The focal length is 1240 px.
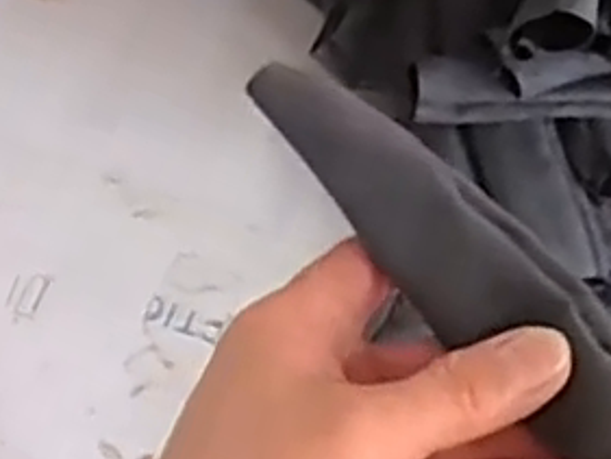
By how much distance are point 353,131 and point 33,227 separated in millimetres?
242

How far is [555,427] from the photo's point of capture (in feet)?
1.042

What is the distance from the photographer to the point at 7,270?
0.539 meters

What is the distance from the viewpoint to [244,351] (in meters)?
0.319

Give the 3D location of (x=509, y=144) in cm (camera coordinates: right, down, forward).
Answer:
(8.4, -3.5, 50.8)

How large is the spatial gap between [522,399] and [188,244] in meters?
0.256

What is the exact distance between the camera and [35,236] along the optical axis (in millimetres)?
547

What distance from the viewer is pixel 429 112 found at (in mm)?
503

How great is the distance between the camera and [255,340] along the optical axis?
321 millimetres

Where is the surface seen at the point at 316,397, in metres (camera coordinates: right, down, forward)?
(0.003, 0.040, 0.299)

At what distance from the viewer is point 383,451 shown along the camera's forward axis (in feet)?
0.971

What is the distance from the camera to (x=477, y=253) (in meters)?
0.333

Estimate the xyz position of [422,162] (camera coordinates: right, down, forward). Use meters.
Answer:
(0.033, -0.019, 0.343)

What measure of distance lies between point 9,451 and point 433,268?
24.5 centimetres

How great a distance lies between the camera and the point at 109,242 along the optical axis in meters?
0.546

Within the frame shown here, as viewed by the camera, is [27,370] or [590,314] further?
[27,370]

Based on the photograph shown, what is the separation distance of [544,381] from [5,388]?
0.278 metres

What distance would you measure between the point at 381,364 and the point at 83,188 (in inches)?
10.23

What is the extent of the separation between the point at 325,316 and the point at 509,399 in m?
0.053
